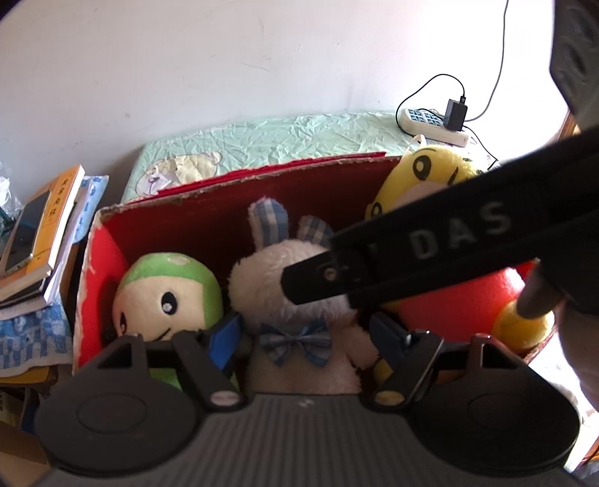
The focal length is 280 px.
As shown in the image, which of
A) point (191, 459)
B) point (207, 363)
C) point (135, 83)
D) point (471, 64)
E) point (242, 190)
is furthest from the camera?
point (471, 64)

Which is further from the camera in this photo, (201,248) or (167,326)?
(201,248)

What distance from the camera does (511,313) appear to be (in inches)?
4.55

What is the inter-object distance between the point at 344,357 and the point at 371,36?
632 mm

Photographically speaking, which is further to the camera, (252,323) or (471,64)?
(471,64)

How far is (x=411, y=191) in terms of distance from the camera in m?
0.180

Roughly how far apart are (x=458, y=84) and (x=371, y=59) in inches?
11.79

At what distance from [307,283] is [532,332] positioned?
11.8 cm

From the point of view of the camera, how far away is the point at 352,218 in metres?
0.251

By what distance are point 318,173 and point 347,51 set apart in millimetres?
474

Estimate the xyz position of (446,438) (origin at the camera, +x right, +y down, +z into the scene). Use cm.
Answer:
(2.9, 4.0, 4.3)

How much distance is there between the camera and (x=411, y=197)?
0.589 ft

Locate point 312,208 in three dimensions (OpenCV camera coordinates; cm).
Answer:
(0.3, -3.3, 22.9)

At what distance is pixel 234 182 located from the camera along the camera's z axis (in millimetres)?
185

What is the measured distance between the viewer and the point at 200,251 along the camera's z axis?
21.4cm

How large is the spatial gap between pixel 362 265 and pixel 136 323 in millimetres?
123

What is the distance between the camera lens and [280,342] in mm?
146

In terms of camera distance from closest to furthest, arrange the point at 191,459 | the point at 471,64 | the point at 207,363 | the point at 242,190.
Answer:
the point at 191,459
the point at 207,363
the point at 242,190
the point at 471,64

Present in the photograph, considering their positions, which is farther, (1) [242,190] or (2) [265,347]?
(1) [242,190]

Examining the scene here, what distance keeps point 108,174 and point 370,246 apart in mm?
676

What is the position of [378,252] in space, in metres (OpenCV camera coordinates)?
(0.015, 0.001, 0.060)

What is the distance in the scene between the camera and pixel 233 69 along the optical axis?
458mm

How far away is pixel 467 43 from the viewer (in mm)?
508
